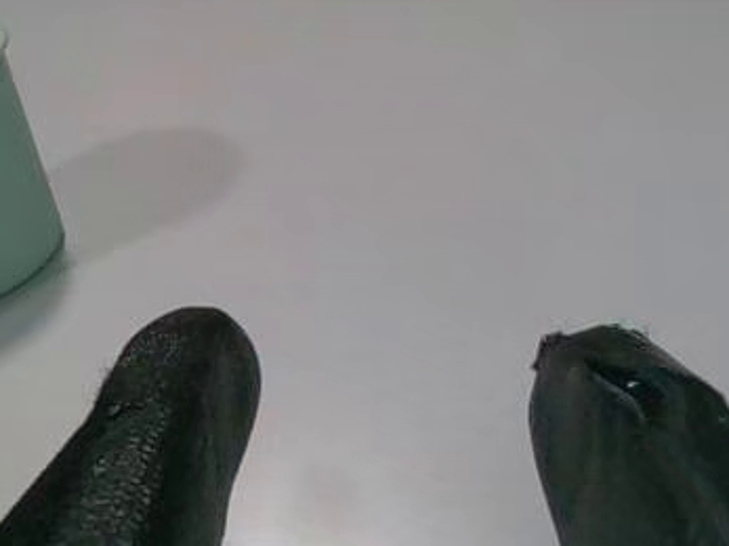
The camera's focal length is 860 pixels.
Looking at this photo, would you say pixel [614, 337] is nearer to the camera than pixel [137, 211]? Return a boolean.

true

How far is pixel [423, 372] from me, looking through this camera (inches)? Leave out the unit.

10.8

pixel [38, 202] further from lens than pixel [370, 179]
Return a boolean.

false

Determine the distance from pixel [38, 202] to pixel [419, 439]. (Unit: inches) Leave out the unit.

6.8

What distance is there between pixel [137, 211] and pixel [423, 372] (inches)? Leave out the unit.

6.2

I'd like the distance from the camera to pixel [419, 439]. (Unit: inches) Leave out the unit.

9.8

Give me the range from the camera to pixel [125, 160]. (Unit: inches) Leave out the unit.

15.6

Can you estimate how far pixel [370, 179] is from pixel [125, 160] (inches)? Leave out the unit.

4.7

